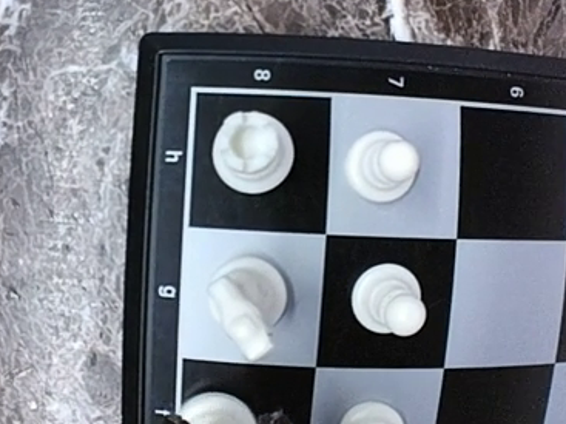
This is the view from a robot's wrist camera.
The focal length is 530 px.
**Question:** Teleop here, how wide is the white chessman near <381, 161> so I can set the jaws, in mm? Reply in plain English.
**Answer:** Close to 16 millimeters.

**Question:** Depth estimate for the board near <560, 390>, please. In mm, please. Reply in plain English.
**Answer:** Approximately 109 millimeters.

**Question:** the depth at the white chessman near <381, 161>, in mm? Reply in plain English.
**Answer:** I'd say 111 millimeters.

